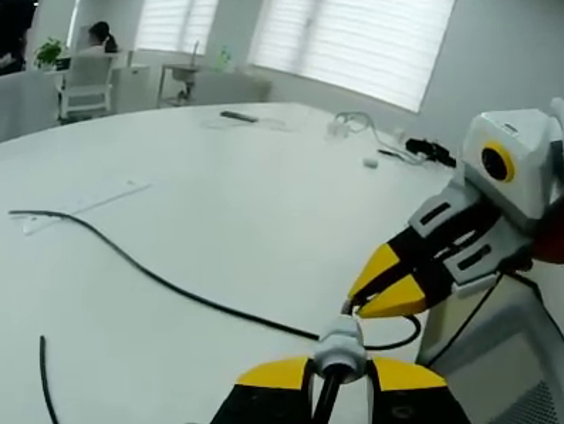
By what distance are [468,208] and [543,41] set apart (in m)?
2.427

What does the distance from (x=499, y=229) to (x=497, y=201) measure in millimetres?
21

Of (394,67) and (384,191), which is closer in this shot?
(384,191)

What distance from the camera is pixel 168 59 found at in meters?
3.481

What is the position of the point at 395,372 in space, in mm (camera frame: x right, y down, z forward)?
(36, 54, 85)

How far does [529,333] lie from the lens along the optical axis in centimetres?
20.6

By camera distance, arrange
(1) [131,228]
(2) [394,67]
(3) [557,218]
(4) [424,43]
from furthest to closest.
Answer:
1. (2) [394,67]
2. (4) [424,43]
3. (1) [131,228]
4. (3) [557,218]

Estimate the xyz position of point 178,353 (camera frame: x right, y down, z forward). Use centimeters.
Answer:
(-11.9, 15.0, 28.9)

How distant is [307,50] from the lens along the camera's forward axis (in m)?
2.492

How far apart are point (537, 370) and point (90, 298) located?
1.652 ft

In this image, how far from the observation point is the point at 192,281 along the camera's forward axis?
39.5 cm

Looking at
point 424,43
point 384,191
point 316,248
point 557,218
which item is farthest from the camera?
point 424,43

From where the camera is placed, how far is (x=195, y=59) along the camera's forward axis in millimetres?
3235

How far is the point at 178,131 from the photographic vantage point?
0.976 m

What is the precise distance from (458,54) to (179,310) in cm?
240.5

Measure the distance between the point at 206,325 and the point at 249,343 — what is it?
5.6cm

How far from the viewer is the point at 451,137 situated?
1.999m

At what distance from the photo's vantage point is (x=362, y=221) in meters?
0.656

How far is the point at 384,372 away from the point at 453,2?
266.4 cm

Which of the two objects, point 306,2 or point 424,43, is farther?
point 306,2

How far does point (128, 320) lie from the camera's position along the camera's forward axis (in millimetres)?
309

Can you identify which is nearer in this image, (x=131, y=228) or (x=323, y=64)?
(x=131, y=228)

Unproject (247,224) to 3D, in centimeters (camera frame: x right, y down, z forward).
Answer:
(-6.3, 2.2, 55.2)
